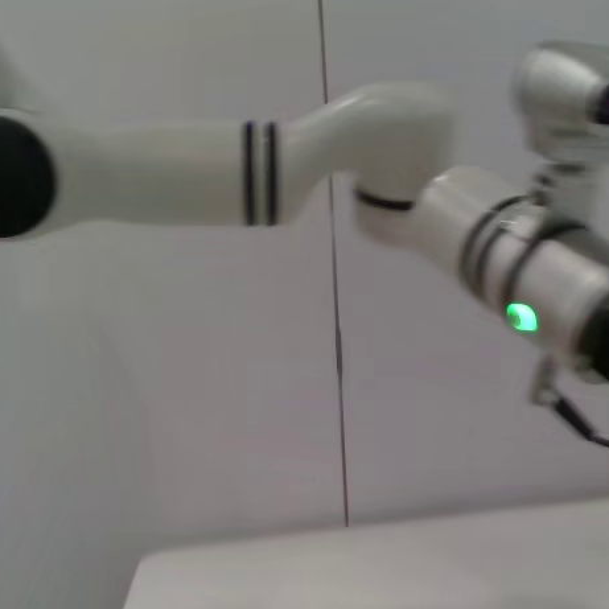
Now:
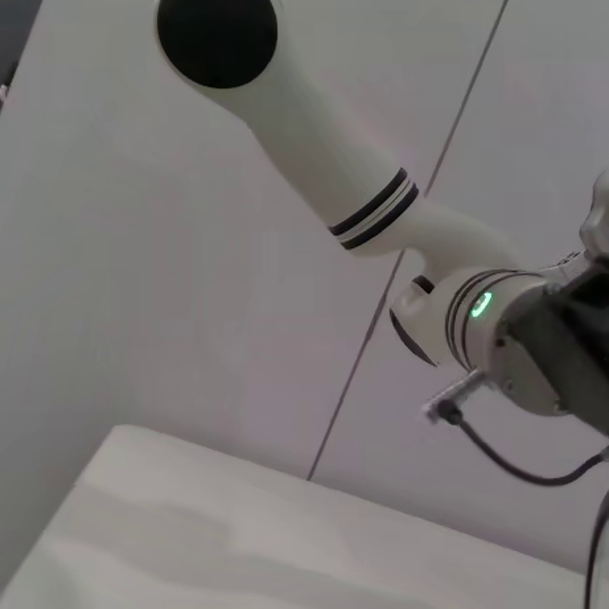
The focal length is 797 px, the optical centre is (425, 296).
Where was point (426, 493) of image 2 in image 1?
[460, 487]
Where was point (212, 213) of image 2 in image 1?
[135, 323]
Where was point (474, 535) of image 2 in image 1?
[525, 504]
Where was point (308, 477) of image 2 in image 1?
[346, 523]
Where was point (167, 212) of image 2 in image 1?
[92, 341]
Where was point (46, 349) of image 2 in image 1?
[42, 520]
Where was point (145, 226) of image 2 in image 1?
[79, 364]
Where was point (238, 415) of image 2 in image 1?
[250, 497]
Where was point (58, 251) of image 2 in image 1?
[9, 425]
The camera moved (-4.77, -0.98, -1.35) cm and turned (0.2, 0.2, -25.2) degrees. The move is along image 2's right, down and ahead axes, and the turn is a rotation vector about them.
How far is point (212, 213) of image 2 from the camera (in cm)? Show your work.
Same point in image 1: (135, 323)
Lens distortion: small
With the camera's turn undone = (135, 323) rotated by (-0.2, -0.2, 25.2) degrees = (148, 199)
Shift in x = 148 − 212 = -64 px
Pixels from centre = 148 − 425 = -277 px
Depth = (focal length × move right − pixels from centre × move ahead) / shift = (797 × (-4.77) − (-277) × (-1.35)) / (-64) = (-3801.69 − 373.95) / (-64) = -4175.64 / (-64) = 65.2 cm
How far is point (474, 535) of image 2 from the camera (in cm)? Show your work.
Same point in image 1: (525, 504)
Lens distortion: small
With the camera's turn undone = (525, 504) rotated by (-0.2, -0.2, 25.2) degrees = (424, 529)
Shift in x = 424 − 474 = -50 px
Pixels from centre = 424 − 425 = -1 px
Depth = (focal length × move right − pixels from centre × move ahead) / shift = (797 × (-4.77) − (-1) × (-1.35)) / (-50) = (-3801.69 − 1.35) / (-50) = -3803.04 / (-50) = 76.1 cm
